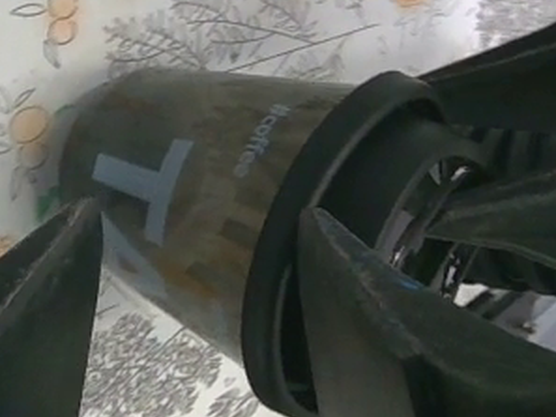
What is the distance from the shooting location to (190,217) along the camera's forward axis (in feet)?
0.565

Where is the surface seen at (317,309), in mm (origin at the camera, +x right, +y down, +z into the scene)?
(6, 17, 126)

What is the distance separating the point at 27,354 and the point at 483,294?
49.3 centimetres

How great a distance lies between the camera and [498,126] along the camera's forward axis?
220 millimetres

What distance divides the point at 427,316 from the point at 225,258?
0.252 ft

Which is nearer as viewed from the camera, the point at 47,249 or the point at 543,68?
the point at 47,249

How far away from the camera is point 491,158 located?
190 mm

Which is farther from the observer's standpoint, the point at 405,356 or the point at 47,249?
the point at 47,249

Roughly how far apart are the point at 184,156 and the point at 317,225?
0.057m

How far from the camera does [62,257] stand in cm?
11.2

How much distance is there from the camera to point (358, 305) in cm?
9.6

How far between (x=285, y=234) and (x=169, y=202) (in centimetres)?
3.6

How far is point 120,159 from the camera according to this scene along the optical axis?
0.637ft

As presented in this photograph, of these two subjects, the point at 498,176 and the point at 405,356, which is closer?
the point at 405,356

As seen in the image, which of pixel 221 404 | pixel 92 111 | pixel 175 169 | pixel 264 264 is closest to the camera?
pixel 264 264

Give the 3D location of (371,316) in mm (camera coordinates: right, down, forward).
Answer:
(11, 13, 91)

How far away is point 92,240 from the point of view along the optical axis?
0.455ft

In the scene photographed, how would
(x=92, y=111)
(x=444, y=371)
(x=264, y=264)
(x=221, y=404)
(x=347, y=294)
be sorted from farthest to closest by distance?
(x=221, y=404) → (x=92, y=111) → (x=264, y=264) → (x=347, y=294) → (x=444, y=371)

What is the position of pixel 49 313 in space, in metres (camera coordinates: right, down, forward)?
(-0.032, 0.015, 0.103)

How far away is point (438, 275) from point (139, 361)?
13.3 cm

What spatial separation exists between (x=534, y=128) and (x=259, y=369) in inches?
4.61

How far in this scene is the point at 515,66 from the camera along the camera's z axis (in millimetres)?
194

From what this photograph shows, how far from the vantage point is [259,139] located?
16.7 centimetres
